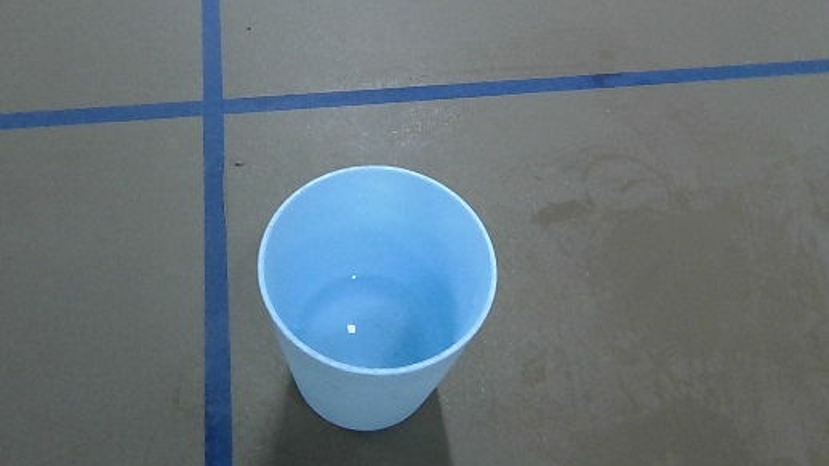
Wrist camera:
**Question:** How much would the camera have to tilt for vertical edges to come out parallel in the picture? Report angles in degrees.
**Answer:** 58 degrees

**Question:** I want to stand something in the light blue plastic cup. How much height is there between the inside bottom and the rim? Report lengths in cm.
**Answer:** 7.9 centimetres

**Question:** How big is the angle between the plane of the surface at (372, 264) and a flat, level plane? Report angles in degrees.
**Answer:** 81 degrees

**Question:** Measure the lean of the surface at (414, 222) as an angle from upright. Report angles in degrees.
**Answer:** 7 degrees

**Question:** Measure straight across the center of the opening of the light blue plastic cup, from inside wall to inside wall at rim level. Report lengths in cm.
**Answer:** 7.4 centimetres

